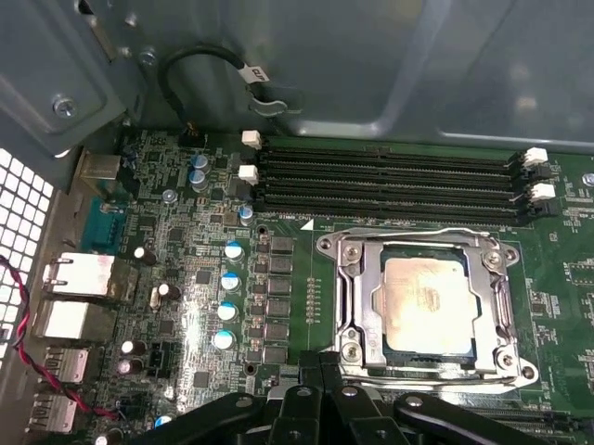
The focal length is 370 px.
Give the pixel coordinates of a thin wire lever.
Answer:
[408,235]

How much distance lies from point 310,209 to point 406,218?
50 millimetres

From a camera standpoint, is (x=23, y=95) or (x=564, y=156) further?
(x=564, y=156)

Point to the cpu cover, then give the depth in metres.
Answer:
(357, 307), 0.170 metres

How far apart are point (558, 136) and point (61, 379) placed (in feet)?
0.875

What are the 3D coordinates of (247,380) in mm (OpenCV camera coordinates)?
(-21, 69, 163)

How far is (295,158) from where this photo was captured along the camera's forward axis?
0.197 m

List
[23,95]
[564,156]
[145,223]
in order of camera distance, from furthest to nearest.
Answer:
[564,156]
[145,223]
[23,95]

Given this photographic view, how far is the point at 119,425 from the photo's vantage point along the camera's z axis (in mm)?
154

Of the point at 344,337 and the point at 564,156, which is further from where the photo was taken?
the point at 564,156

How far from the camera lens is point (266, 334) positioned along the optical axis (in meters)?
0.166

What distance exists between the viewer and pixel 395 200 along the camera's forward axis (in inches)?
7.60

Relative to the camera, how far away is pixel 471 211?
0.190 metres

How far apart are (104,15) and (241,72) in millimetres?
58

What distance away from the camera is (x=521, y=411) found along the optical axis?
6.33 inches

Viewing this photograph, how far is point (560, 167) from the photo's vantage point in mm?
205

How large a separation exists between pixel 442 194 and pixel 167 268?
0.477 ft

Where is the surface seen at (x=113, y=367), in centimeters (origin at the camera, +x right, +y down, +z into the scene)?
(-8.1, 6.3, 16.3)

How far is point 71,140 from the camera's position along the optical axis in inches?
5.73
